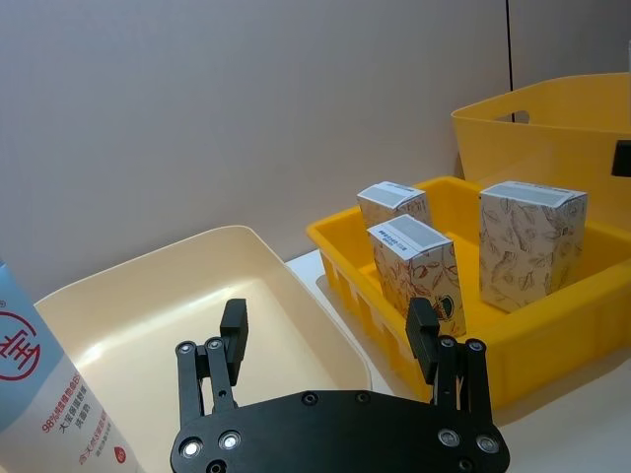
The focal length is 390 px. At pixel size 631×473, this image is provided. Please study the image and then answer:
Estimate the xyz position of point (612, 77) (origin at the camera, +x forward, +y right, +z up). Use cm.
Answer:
(48.8, 37.9, 20.5)

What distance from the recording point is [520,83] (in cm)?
56.9

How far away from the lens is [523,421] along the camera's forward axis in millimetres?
239

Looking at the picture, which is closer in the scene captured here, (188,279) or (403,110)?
(188,279)

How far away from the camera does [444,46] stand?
1.661 feet

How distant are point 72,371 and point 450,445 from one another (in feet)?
0.712

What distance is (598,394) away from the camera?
0.242m

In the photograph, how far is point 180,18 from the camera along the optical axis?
0.389 meters

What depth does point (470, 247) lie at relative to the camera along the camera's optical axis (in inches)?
16.60

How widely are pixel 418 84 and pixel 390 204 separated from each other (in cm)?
26.1

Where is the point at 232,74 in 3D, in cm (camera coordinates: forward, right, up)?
(42.3, -9.0, 17.9)

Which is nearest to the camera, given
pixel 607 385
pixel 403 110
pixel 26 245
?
pixel 607 385

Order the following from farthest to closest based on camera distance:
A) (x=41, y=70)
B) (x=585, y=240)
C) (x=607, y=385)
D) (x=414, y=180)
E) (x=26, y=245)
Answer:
(x=414, y=180), (x=26, y=245), (x=41, y=70), (x=585, y=240), (x=607, y=385)

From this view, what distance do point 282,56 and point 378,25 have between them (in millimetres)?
128

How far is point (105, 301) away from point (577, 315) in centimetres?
43.8

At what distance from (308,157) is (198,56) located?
0.165 meters

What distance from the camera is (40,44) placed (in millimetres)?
355

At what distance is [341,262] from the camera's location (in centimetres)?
33.2

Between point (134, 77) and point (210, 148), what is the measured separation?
0.102 m

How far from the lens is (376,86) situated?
1.603ft

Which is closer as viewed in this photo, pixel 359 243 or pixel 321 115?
pixel 359 243

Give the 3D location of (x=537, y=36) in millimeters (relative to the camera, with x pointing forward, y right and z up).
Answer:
(554, 322, 291)
